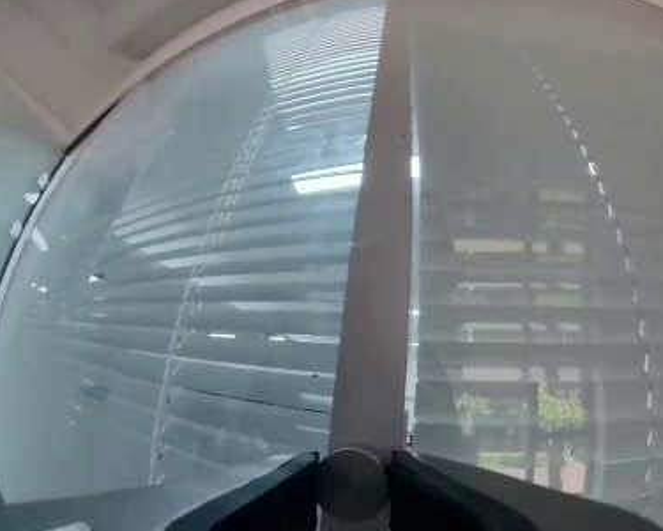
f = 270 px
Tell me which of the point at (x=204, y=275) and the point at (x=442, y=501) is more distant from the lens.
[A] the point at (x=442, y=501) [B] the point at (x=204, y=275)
[B]
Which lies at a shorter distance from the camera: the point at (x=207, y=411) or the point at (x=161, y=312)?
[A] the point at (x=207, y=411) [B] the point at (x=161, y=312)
[A]
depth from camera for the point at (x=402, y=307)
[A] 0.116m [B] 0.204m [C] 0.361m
[A]
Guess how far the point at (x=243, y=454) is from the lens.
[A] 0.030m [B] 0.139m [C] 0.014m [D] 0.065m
[B]
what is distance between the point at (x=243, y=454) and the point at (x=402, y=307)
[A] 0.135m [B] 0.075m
[A]
